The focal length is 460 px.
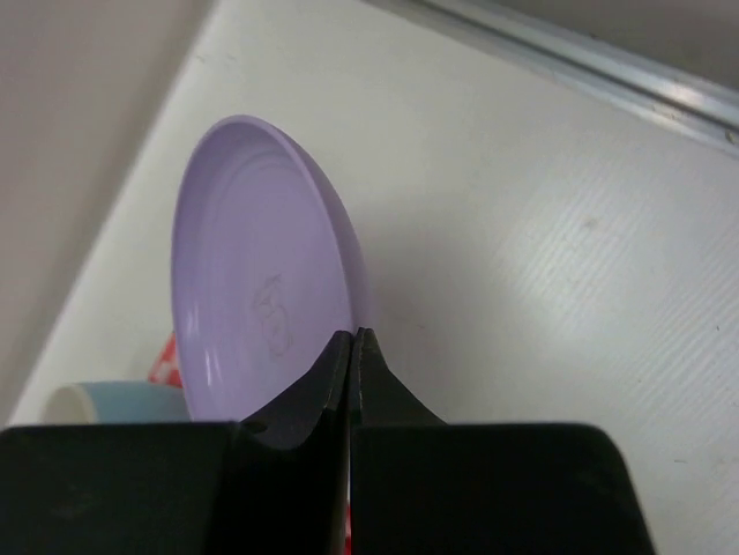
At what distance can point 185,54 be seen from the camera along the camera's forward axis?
48.2 centimetres

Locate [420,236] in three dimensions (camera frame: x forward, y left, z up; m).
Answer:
(0.316, -0.034, 0.031)

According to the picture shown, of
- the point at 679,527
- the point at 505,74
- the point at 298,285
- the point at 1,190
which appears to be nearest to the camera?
the point at 298,285

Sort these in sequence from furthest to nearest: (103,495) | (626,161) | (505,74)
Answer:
(505,74), (626,161), (103,495)

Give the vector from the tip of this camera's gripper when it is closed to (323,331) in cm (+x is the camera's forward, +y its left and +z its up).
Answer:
(2.8, 1.3, 0.0)

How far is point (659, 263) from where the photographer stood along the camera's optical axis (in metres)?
0.24

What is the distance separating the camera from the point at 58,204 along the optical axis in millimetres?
494

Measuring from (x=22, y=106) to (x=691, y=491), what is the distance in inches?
23.01

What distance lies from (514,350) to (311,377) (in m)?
0.20

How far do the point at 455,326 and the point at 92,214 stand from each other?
457 millimetres

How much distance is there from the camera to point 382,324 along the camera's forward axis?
1.060 feet

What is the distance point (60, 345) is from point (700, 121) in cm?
65.1

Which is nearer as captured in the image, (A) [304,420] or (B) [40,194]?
(A) [304,420]

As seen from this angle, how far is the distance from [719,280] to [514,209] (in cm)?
11.3

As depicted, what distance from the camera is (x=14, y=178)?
44.9cm

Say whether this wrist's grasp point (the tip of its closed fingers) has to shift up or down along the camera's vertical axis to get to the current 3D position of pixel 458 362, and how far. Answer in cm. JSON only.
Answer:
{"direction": "down", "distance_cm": 3.3}

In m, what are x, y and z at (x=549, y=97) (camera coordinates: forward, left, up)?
(0.284, -0.111, 0.115)

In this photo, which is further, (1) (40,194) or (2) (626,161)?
(1) (40,194)

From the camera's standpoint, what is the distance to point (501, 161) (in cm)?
29.4

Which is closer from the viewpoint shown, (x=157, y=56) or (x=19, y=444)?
(x=19, y=444)

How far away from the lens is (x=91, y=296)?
20.56 inches

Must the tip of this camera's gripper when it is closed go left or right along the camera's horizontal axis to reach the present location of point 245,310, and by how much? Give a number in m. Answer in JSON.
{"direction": "left", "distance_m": 0.056}

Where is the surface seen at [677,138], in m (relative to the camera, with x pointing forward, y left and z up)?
(0.246, -0.167, 0.078)

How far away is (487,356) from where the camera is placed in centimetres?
28.4

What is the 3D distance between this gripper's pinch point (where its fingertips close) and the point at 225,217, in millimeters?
118

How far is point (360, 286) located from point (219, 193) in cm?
11.5

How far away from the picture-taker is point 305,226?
0.608 ft
